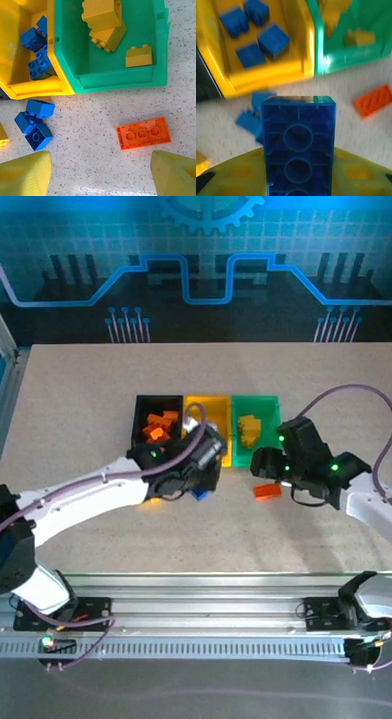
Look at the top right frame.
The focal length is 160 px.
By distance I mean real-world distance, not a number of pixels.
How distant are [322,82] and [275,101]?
0.627 feet

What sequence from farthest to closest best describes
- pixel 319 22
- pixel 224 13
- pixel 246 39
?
pixel 246 39
pixel 224 13
pixel 319 22

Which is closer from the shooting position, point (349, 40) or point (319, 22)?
point (319, 22)

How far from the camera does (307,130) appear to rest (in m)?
0.069

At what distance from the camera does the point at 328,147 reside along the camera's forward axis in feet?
0.224

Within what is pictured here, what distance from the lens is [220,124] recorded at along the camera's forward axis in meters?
0.222

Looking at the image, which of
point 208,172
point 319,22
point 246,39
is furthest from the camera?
point 246,39

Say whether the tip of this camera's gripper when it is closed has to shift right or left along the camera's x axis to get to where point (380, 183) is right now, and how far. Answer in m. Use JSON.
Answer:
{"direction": "right", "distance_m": 0.027}

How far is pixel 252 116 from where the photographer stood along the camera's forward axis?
0.198 m

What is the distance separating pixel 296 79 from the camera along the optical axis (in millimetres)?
212

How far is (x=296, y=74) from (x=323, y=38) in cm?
5.4

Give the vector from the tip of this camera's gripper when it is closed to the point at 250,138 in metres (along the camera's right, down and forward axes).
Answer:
(-0.064, 0.023, 0.130)

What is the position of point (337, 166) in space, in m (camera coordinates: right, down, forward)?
(0.019, 0.030, 0.068)

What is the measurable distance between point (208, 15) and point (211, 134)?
0.487 ft

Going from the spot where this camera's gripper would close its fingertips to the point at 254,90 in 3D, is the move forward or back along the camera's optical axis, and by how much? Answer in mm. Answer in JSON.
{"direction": "forward", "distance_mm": 113}

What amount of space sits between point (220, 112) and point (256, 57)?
9.2 cm

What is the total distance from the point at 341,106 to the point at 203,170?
211 millimetres

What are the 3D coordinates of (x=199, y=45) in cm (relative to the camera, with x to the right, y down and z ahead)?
(-9.1, -5.1, 15.5)

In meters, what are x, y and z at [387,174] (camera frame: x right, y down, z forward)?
(0.036, 0.030, 0.060)

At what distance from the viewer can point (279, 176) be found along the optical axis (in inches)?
2.40

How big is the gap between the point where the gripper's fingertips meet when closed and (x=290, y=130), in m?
0.032

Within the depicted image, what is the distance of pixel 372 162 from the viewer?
0.069m

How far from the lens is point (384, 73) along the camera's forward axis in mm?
263

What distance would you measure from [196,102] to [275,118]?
6.57 inches

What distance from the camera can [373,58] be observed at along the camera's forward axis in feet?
0.750

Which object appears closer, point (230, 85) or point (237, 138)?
point (230, 85)

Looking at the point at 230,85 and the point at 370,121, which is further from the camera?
the point at 370,121
